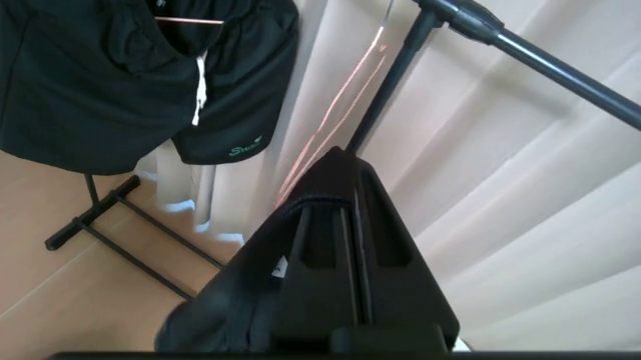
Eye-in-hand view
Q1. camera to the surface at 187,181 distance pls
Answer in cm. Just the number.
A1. 129.8

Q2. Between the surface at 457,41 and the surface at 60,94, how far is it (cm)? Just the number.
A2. 65.7

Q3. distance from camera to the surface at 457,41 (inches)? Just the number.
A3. 21.1

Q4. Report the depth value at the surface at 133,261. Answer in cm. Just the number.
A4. 122.4

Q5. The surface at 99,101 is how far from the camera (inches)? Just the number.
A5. 22.4

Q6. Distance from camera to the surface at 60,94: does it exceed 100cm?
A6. No.

